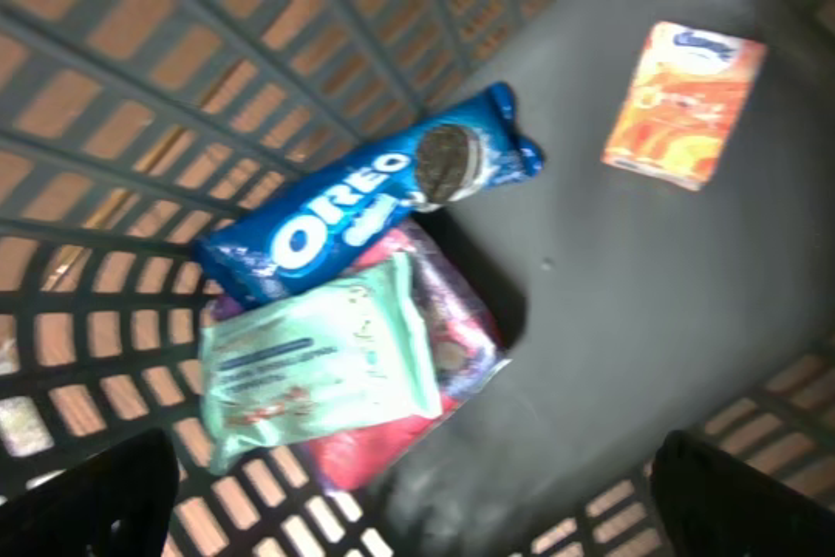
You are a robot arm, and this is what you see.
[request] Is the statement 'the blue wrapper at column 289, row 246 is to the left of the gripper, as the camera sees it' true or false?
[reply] true
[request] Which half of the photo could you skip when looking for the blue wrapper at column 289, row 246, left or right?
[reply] right
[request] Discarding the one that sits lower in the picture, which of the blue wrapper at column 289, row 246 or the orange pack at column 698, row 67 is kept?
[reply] the orange pack
